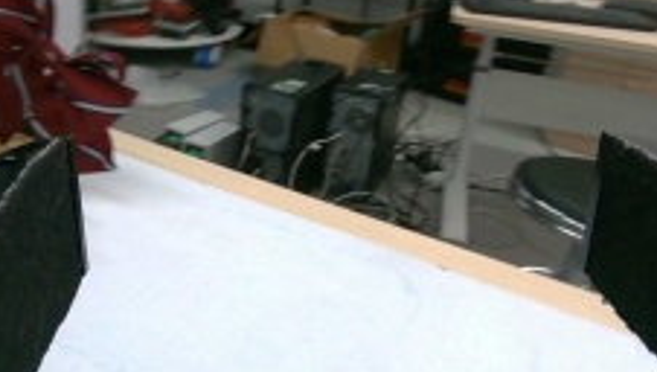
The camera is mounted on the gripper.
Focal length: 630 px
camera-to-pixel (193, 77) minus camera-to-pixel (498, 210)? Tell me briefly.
By about 3.0 feet.
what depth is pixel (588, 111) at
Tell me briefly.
Roughly 6.2 feet from the viewpoint.
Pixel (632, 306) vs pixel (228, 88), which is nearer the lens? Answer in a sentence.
Pixel (632, 306) is in front.
